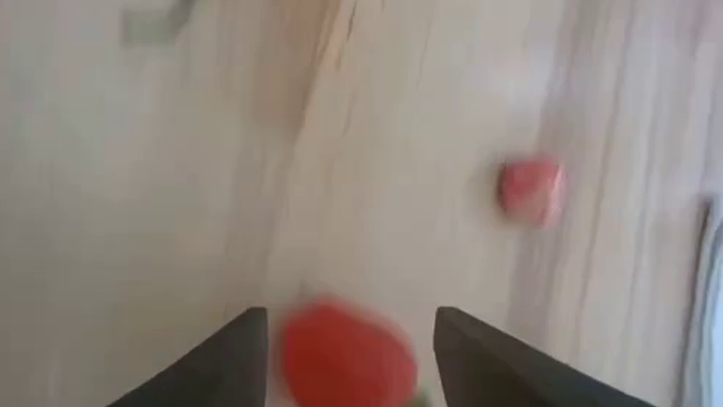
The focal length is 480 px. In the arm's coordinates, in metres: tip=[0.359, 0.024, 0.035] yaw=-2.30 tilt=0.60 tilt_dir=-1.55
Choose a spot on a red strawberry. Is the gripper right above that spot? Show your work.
Red strawberry: at (347, 373)
Where the gripper would land: (278, 304)
Offset right in the picture ~ 0.012 m
Offset up in the picture ~ -0.018 m
Picture right, in the arm's axes = (cos(yaw), sin(yaw)) = (cos(-2.30), sin(-2.30)) = (-0.666, -0.746)
Picture up, in the arm's axes = (-sin(yaw), cos(yaw)) = (0.746, -0.666)
Move = offset right * picture right + offset up * picture up = 0.012 * (-0.666, -0.746) + (-0.018) * (0.746, -0.666) = (-0.021, 0.003) m
Goal = tip + move = (0.359, 0.024) + (-0.021, 0.003) = (0.338, 0.027) m
Length of the move = sqrt((-0.021)**2 + 0.003**2) = 0.021 m
Lined up (within 0.02 m)? 0.021 >= 0.02, so no
